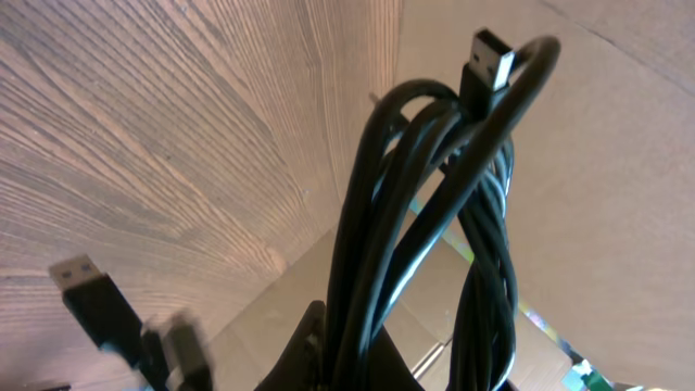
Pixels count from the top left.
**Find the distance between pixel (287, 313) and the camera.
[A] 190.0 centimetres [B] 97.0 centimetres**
B

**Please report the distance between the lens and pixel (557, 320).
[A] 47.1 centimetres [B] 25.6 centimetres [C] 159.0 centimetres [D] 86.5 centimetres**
D

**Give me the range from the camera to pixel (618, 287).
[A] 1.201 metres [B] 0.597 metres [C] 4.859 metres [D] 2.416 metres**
B

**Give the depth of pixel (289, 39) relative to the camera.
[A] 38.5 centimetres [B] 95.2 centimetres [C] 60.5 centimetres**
A

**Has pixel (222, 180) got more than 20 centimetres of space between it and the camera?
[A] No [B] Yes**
B

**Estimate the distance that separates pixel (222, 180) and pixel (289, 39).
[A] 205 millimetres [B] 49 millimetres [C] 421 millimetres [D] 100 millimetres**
A

